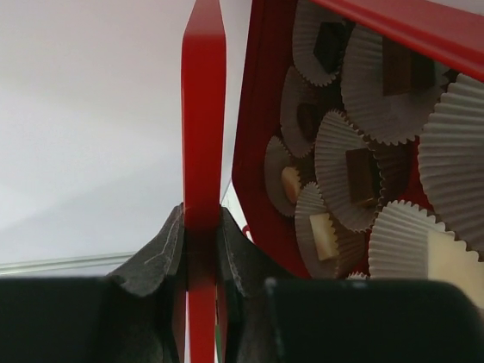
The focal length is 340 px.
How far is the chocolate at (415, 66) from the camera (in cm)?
17.3
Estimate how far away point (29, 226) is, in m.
0.79
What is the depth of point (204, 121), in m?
0.09
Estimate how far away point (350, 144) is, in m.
0.22
